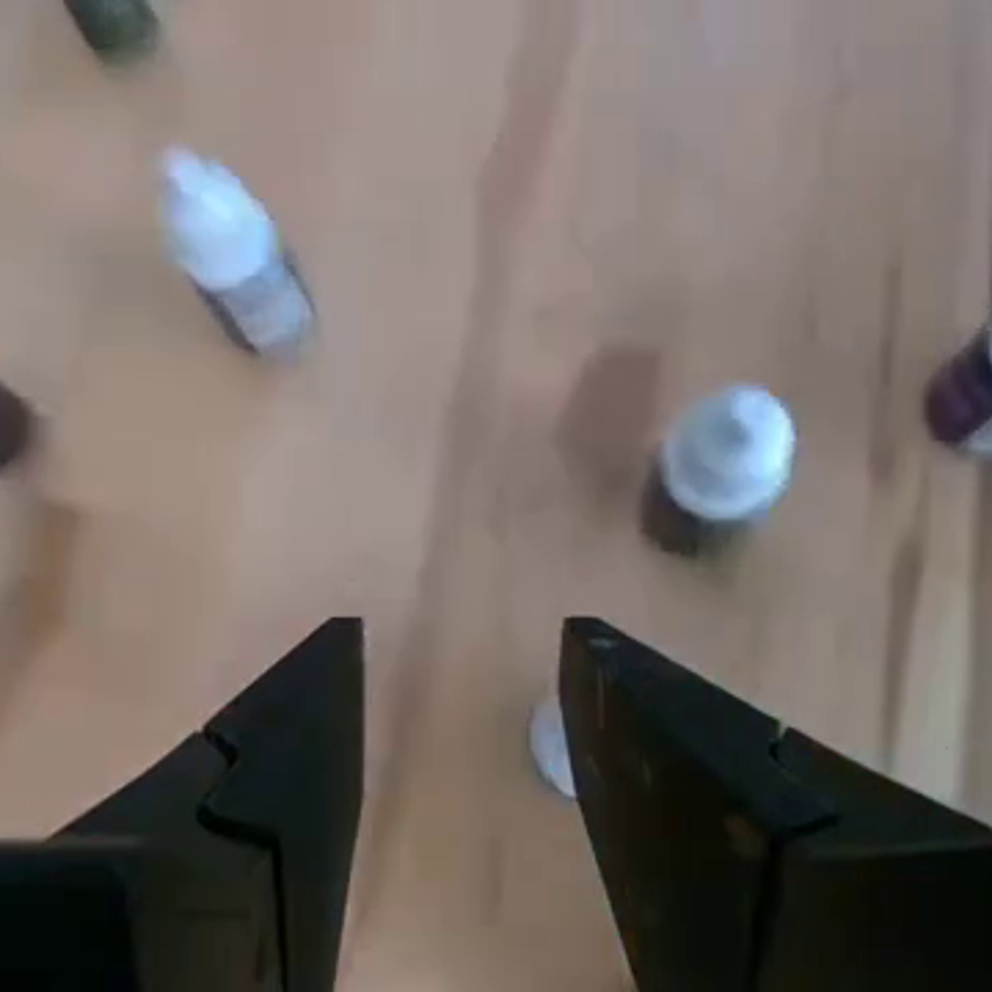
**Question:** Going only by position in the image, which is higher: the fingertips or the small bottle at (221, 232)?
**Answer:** The small bottle at (221, 232).

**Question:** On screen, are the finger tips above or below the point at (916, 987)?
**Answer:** Above.

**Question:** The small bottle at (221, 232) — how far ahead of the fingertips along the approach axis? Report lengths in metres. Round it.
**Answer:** 0.06 metres.

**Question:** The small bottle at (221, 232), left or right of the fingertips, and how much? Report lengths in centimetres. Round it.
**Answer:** 4 centimetres left.

